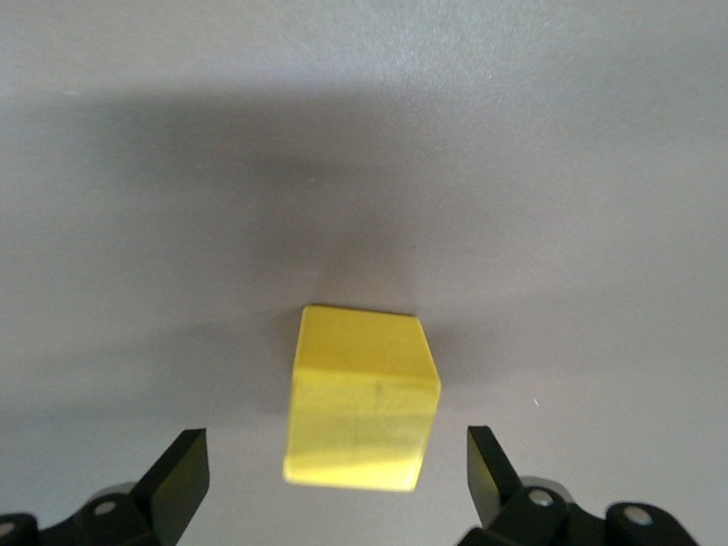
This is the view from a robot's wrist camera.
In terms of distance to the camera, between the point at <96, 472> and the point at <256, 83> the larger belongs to the point at <96, 472>.
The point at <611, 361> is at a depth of 20.0 cm.
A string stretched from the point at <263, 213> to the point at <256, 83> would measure 4.5 cm.
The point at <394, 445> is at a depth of 14.6 cm.
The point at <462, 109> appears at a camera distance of 15.5 cm.
